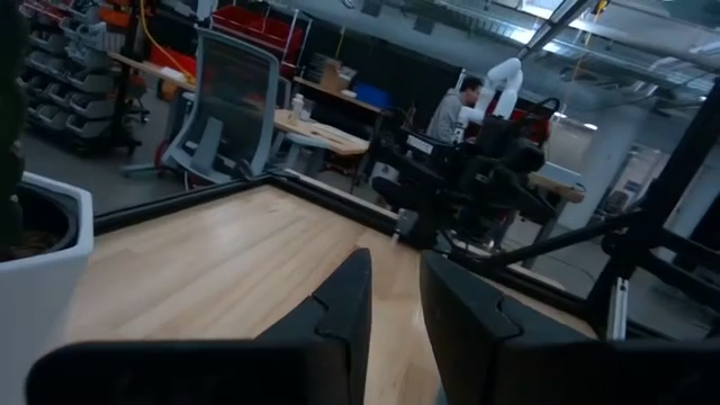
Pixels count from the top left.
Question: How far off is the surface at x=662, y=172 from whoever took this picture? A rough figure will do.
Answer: The depth is 63cm.

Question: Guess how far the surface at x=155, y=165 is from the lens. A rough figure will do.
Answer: Roughly 285cm from the viewpoint.

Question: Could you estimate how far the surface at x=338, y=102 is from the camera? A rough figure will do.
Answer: The surface at x=338, y=102 sits about 415cm away.

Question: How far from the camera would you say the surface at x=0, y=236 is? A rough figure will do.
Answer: The camera is 18cm from the surface at x=0, y=236.

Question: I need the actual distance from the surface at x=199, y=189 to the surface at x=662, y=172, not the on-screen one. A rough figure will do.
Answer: Best guess: 79cm.

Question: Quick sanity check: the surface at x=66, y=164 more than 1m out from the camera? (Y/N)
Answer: Y

